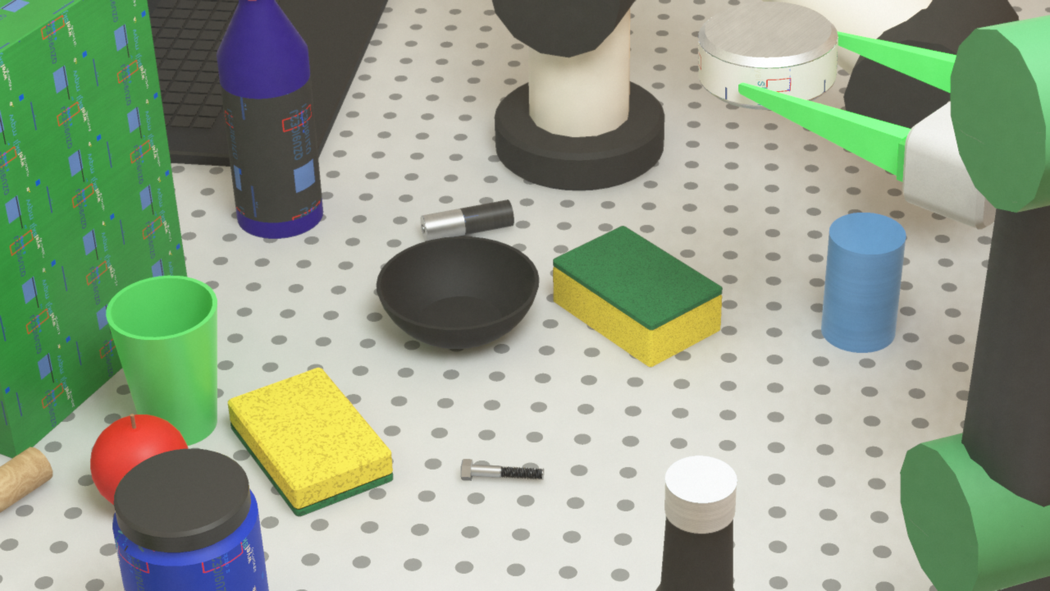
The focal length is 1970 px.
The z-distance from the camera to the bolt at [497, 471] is 1.28 m.
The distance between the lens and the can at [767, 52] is 1.18 m.
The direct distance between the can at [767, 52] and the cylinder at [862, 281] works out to 0.24 m.
